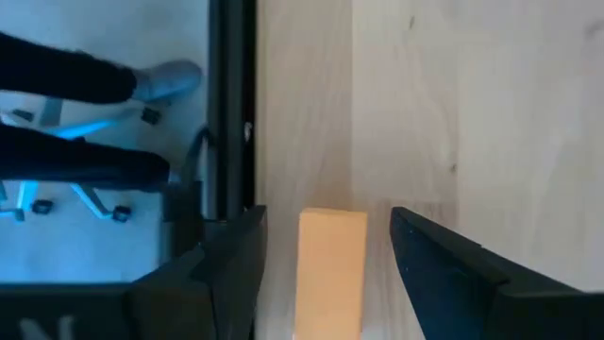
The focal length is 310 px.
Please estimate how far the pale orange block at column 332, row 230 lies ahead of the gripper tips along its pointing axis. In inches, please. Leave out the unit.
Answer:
1.0
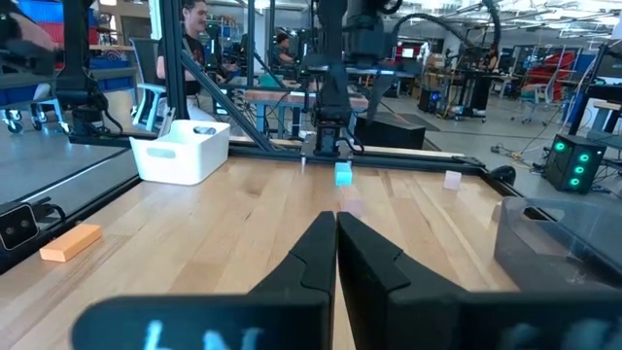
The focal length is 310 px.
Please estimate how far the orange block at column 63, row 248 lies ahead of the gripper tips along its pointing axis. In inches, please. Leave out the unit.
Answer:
8.5
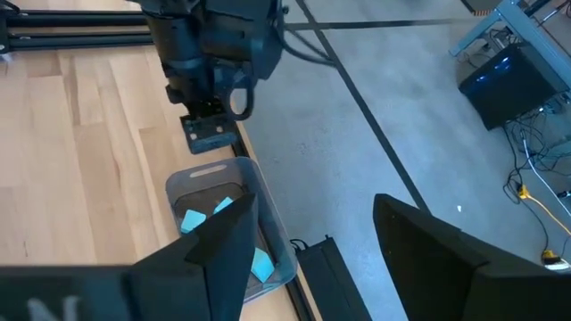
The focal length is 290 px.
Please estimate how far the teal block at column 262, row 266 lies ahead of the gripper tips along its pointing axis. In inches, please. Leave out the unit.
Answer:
10.8
